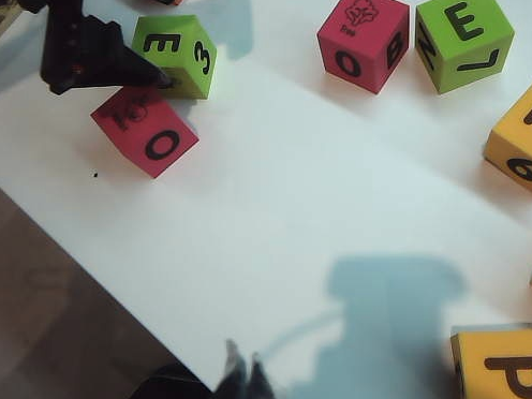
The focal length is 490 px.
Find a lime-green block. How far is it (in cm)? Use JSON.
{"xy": [463, 30], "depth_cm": 34.3}
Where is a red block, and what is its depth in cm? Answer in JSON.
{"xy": [364, 35], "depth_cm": 35.7}
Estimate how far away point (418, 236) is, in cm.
35.1
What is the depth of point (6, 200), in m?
1.342
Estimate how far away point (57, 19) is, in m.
0.293
